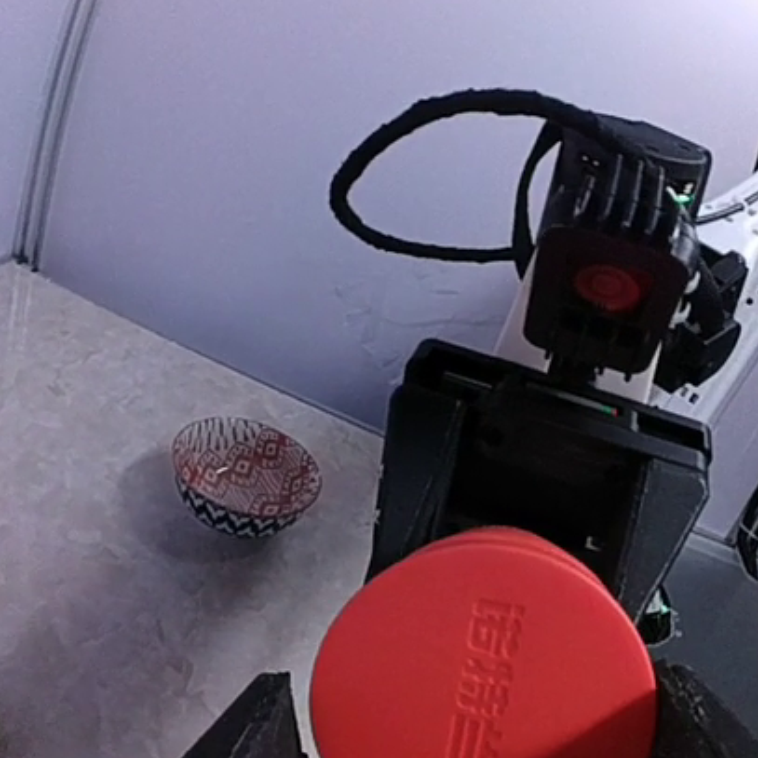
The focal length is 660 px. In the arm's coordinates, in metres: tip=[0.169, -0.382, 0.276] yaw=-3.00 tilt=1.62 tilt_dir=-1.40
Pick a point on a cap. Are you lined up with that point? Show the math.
Cap: pixel (485, 684)
Going straight down, the gripper lands at: (472, 702)
Offset right in the image ~ -0.003 m
Offset up in the image ~ -0.007 m, after correcting for the viewing angle (in raw pixels, the point is above the landing spot)
Image right, in the arm's axes = (cos(yaw), sin(yaw)) = (cos(-3.00), sin(-3.00)) = (-0.990, -0.141)
Image up, in the arm's axes = (-sin(yaw), cos(yaw)) = (0.141, -0.990)
Move = offset right * image right + offset up * image up = -0.003 * (-0.990, -0.141) + (-0.007) * (0.141, -0.990) = (0.002, 0.007) m
Goal = tip + move = (0.169, -0.382) + (0.002, 0.007) = (0.171, -0.375) m
Distance to move = sqrt(0.002**2 + 0.007**2) = 0.007 m
Lined up (within 0.02 m)? 0.007 < 0.02, so yes
